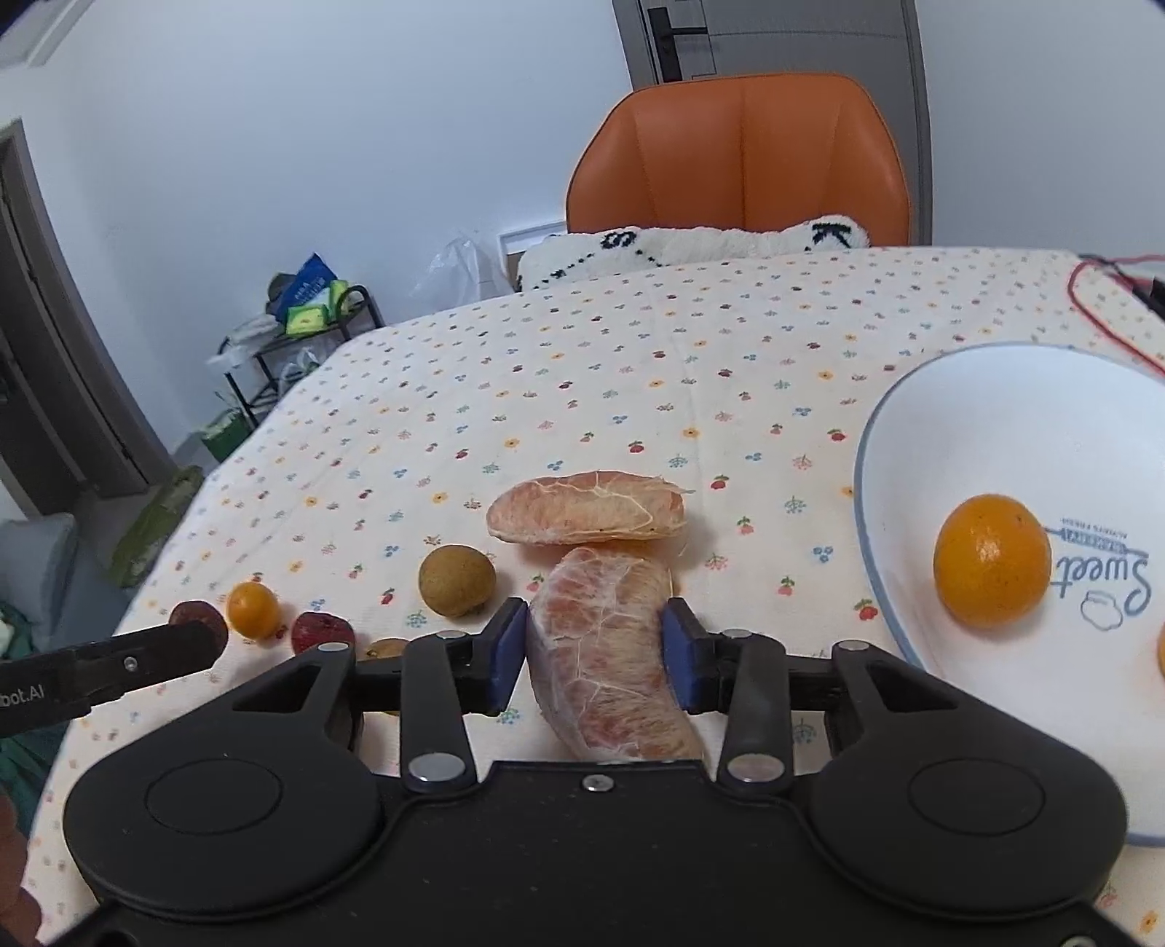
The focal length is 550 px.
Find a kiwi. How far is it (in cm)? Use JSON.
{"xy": [455, 580], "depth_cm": 18.1}
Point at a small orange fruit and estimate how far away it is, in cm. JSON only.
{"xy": [992, 551], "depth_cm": 11.8}
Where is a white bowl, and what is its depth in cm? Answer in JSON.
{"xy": [1061, 432], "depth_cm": 16.6}
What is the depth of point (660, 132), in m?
0.648
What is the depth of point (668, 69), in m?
1.173
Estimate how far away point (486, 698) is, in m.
0.094
